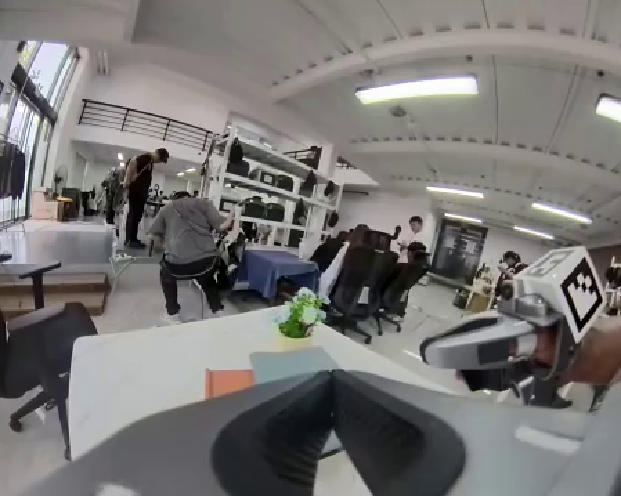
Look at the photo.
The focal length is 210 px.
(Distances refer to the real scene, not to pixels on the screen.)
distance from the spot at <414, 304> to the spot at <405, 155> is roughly 295.7 centimeters
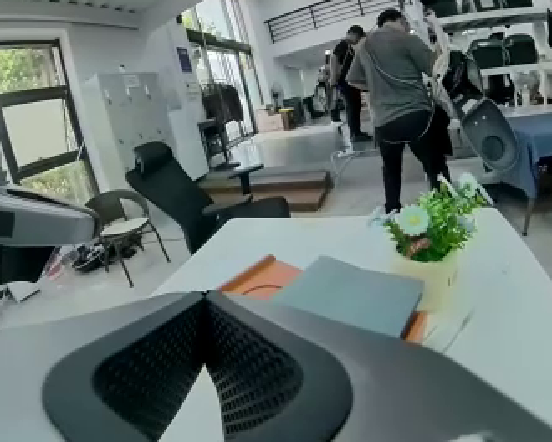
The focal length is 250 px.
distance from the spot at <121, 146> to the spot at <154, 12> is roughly 209.6 centimeters
